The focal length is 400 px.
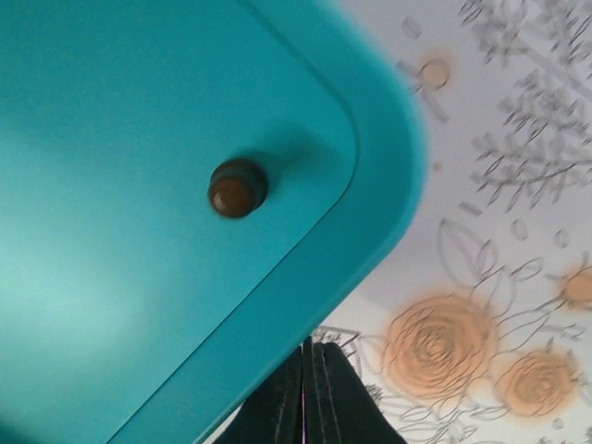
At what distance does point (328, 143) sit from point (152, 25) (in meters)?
0.059

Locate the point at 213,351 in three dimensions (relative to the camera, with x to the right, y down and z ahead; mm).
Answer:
(-26, 41, 124)

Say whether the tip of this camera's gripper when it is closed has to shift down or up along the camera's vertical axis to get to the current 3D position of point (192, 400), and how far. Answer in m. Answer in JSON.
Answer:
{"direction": "down", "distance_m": 0.019}

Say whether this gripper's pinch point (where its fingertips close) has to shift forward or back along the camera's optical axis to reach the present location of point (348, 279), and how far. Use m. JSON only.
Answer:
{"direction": "forward", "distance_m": 0.031}

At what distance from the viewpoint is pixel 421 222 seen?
0.124 meters

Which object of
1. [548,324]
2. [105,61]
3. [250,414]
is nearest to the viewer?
[250,414]

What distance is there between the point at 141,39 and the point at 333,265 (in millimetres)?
86

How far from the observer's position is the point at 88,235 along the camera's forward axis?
4.71 inches

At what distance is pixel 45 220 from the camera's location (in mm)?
118

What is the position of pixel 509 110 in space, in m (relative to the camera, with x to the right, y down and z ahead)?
(0.065, -0.034, 0.119)

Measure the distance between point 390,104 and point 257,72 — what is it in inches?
1.56

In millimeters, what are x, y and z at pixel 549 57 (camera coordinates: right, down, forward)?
(76, -49, 116)

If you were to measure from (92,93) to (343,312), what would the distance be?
9.9 cm

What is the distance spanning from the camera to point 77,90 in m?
0.112

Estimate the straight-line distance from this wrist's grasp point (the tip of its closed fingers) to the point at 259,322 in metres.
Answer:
0.032

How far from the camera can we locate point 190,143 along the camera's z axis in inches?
4.54

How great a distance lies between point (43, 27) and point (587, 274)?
0.184 m

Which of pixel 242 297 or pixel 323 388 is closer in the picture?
pixel 323 388

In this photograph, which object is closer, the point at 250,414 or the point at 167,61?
the point at 250,414

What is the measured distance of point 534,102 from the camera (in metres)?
0.118

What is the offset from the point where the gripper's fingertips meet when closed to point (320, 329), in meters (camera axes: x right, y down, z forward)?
(0.004, 0.000, 0.035)

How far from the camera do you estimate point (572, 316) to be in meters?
0.135

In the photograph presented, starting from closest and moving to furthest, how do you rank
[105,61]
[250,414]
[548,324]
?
[250,414], [105,61], [548,324]

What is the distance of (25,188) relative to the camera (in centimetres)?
11.6

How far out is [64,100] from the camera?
0.112m
